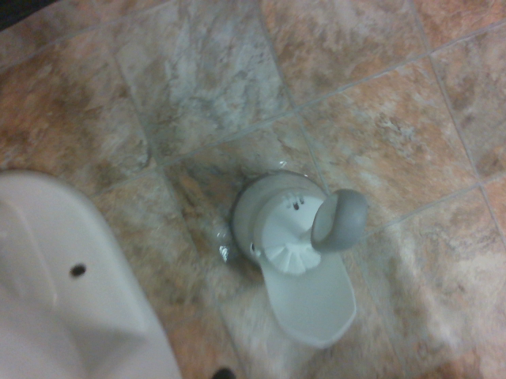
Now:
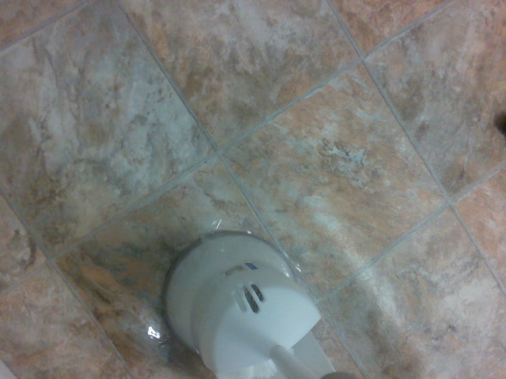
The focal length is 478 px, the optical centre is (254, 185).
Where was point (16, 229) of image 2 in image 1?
[141, 139]
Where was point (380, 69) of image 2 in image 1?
[442, 64]
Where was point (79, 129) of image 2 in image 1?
[196, 74]
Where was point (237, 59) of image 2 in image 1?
[325, 38]
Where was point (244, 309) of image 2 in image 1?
[289, 207]
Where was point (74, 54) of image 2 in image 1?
[203, 18]
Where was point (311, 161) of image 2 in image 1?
[366, 129]
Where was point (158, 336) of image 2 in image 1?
[223, 240]
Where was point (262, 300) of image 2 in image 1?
[302, 203]
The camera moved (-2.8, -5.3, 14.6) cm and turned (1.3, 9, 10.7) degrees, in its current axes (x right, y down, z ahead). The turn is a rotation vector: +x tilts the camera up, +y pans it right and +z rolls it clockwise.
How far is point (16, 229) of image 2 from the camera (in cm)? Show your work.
Match in image 1: (141, 139)
Lens distortion: small
Corrected for the turn = (141, 139) rotated by (-1.3, -9, -10.7) degrees = (53, 178)
Parallax in y = 178 - 229 = -51 px
Pixels from centre = 178 - 185 = -7 px
Depth = (focal length * move down - pixels from centre * move ahead) / parallax = (478 * (-5.3) - (-7) * 14.6) / (-51) = (-2533.4 - (-102.2)) / (-51) = -2431.2 / (-51) = 47.7 cm
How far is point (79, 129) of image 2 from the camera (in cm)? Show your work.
Match in image 1: (196, 74)
Lens distortion: small
Corrected for the turn = (196, 74) rotated by (-1.3, -9, -10.7) degrees = (99, 102)
Parallax in y = 102 - 129 = -27 px
Pixels from centre = 102 - 185 = -83 px
Depth = (focal length * move down - pixels from centre * move ahead) / parallax = (478 * (-5.3) - (-83) * 14.6) / (-27) = (-2533.4 - (-1211.8)) / (-27) = -1321.6 / (-27) = 48.9 cm
